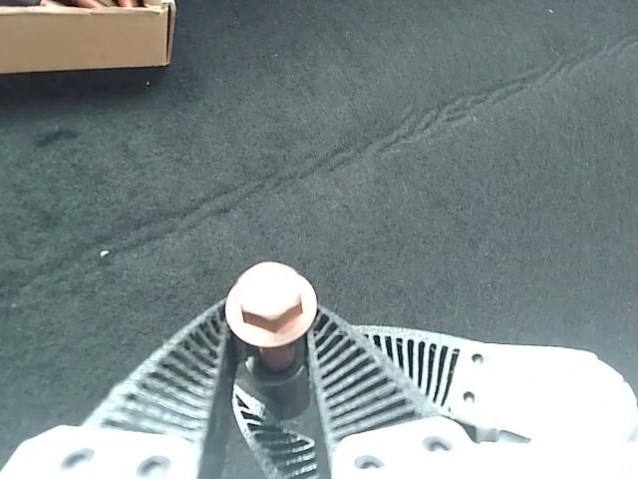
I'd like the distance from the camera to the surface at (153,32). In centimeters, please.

Close to 23.1 cm.

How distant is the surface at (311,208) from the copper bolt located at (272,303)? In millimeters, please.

Around 146 mm.

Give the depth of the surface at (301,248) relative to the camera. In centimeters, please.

The camera is 23.5 cm from the surface at (301,248).

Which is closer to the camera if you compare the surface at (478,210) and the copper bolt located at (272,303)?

It looks like the copper bolt located at (272,303) is nearer.

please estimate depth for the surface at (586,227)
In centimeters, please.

The depth is 31.0 cm.

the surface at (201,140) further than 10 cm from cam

yep

